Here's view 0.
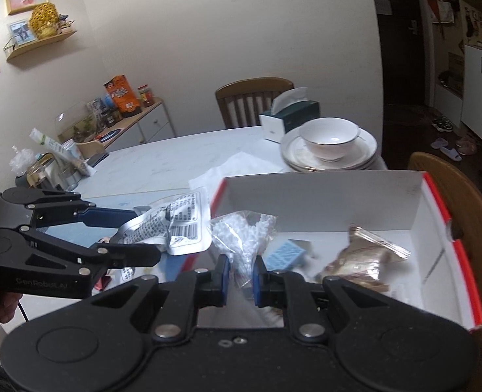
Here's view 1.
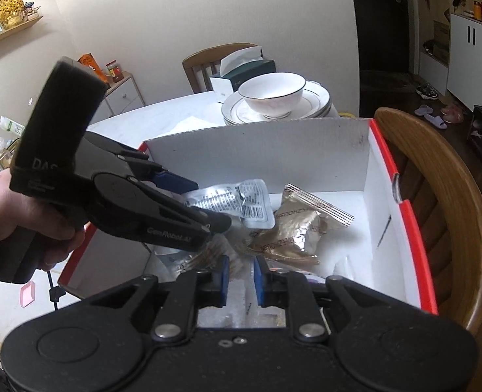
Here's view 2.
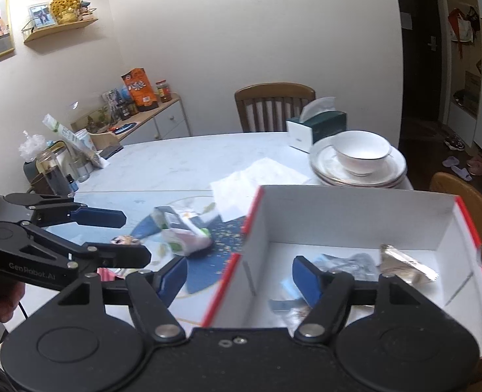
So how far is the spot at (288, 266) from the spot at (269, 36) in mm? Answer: approximately 1175mm
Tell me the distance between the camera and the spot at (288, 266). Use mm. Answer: approximately 335mm
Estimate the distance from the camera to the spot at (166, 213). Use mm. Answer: approximately 376mm
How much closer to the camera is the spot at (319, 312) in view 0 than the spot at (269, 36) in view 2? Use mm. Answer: 996mm
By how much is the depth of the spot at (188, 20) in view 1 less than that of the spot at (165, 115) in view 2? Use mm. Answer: 255mm
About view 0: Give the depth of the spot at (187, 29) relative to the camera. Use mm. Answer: approximately 1087mm
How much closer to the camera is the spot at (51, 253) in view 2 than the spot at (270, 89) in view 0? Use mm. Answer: 1074mm
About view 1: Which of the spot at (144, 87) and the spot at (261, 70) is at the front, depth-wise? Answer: the spot at (261, 70)
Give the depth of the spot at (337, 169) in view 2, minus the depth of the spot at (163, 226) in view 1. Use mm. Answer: 310mm
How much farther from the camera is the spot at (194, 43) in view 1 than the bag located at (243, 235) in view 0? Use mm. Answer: 974mm
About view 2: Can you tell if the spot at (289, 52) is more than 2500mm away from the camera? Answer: no
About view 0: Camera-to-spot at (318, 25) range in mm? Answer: approximately 968mm
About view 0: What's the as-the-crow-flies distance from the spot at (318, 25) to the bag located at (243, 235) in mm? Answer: approximately 1268mm
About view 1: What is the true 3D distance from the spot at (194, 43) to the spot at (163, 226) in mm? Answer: approximately 1301mm
